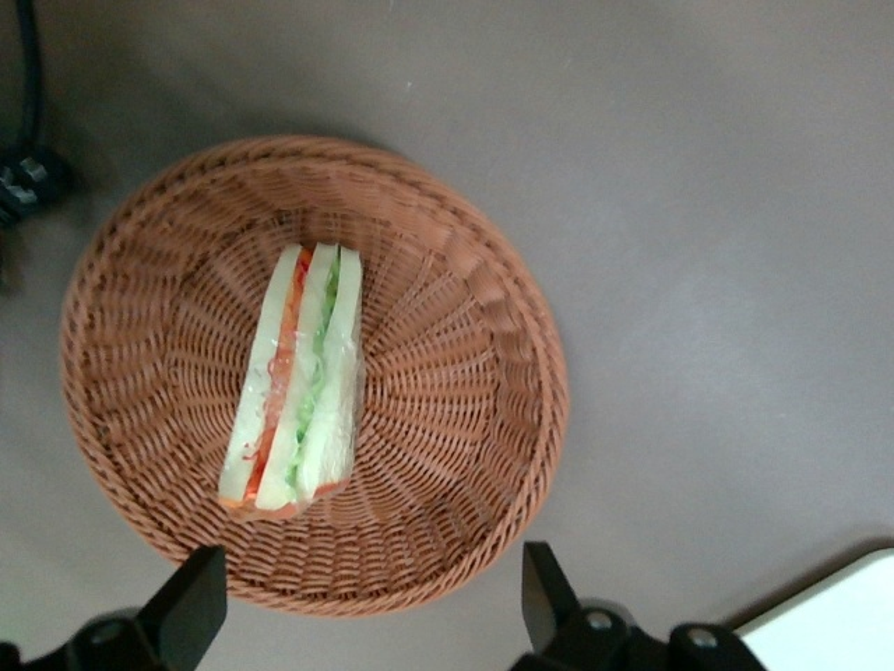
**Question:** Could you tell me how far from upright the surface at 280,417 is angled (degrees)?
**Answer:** 42

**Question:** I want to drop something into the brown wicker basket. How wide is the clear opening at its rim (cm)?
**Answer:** 27.0

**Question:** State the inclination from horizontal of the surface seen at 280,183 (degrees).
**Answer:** 62

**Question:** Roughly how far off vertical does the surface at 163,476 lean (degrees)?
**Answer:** 28

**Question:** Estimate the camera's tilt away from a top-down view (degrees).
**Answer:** 16

